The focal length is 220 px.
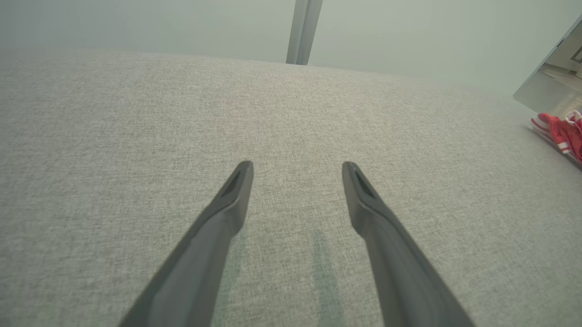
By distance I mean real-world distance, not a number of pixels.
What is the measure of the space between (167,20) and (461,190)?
62.1 centimetres

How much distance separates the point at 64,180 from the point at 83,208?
26mm

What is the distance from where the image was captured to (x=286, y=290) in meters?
0.11

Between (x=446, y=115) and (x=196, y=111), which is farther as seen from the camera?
(x=446, y=115)

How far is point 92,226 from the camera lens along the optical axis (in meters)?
0.11

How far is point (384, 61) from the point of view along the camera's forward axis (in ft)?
2.24

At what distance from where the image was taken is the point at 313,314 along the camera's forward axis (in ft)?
0.34

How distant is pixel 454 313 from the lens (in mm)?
51

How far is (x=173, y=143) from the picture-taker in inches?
6.10

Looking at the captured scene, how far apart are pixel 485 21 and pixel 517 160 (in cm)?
66.1

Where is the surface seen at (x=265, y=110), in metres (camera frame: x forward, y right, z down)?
(0.206, -0.025, -0.043)

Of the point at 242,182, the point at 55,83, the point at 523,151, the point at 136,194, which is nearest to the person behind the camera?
the point at 242,182

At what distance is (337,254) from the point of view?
0.407 ft

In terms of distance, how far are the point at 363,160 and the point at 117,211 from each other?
0.17 metres

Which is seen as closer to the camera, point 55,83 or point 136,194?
point 136,194

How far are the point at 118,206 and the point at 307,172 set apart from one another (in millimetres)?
115

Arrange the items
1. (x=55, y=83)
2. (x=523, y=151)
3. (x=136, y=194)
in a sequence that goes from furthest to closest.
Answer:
(x=523, y=151) → (x=55, y=83) → (x=136, y=194)

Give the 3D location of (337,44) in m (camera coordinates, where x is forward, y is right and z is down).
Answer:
(0.628, 0.129, -0.323)

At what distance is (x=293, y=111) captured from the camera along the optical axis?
0.703 feet

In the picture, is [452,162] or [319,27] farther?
[319,27]

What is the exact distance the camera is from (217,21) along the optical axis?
1.692ft

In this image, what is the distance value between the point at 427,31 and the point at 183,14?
26.07 inches

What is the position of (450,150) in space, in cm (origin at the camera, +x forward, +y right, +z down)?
(22.1, 16.1, -0.7)
